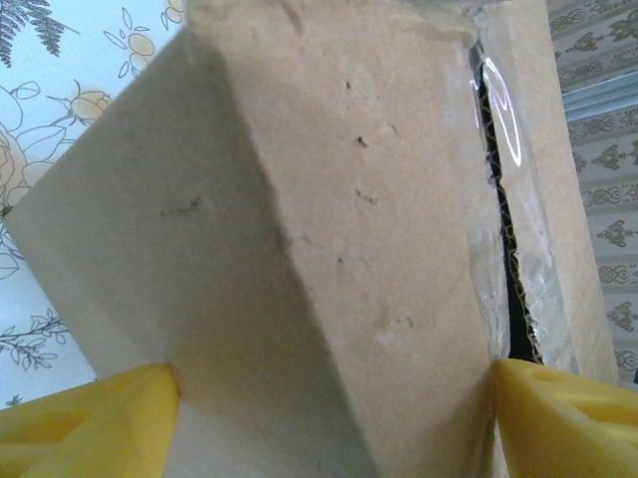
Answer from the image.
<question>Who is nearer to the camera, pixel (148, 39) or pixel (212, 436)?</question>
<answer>pixel (212, 436)</answer>
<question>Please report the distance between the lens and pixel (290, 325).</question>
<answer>2.4 inches</answer>
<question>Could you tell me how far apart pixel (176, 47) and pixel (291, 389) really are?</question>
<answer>2.2 inches</answer>
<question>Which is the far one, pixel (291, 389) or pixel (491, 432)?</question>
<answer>pixel (491, 432)</answer>
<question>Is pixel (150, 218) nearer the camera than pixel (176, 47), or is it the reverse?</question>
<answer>pixel (176, 47)</answer>
